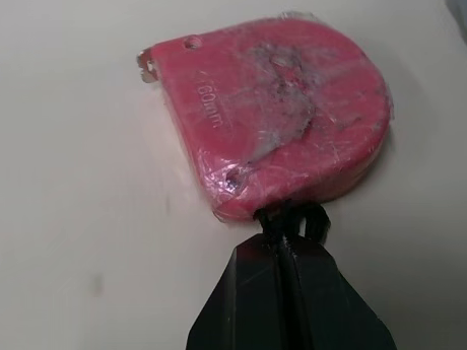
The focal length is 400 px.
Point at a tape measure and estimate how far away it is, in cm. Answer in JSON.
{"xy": [277, 106], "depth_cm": 10.0}
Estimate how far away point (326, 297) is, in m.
0.067
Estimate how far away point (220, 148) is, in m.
0.095
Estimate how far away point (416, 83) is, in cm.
11.7
